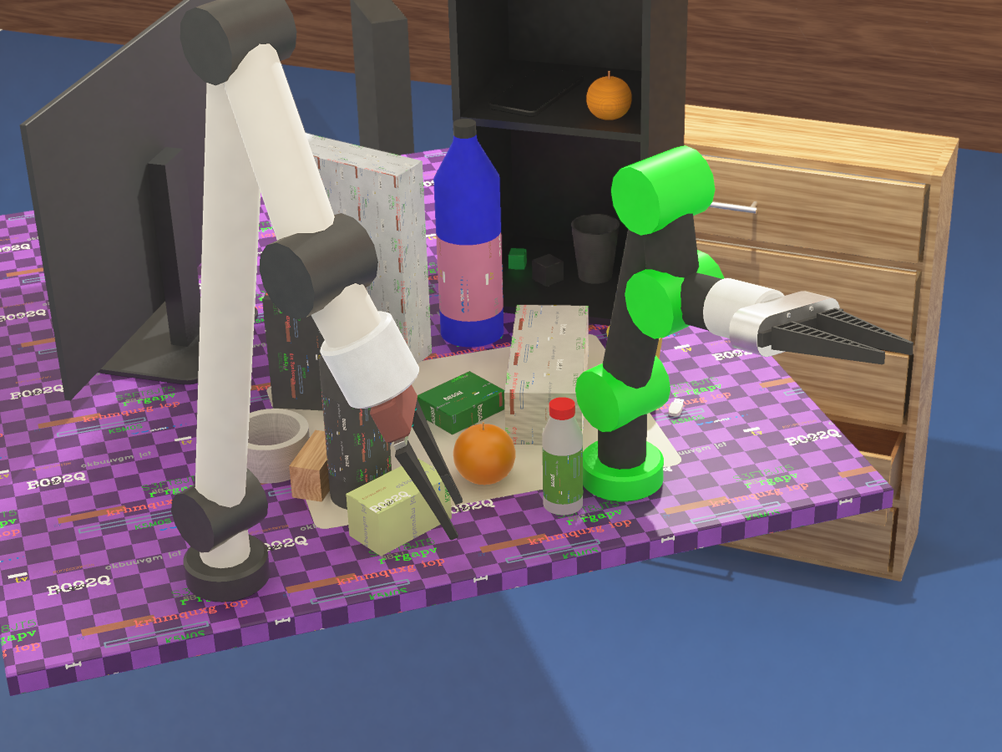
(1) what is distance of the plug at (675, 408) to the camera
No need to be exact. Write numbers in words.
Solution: two hundred forty-one centimetres
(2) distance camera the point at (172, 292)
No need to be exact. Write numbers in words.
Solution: two hundred fifty-four centimetres
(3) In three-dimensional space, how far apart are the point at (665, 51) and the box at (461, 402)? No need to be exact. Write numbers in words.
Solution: fifty-four centimetres
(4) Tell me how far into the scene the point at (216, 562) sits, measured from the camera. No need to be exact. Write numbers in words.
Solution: two hundred eight centimetres
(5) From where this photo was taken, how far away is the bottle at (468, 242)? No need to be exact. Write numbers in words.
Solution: two hundred fifty centimetres
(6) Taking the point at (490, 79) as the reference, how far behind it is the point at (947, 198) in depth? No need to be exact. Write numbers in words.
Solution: sixty-nine centimetres
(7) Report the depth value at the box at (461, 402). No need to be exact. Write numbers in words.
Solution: two hundred forty centimetres
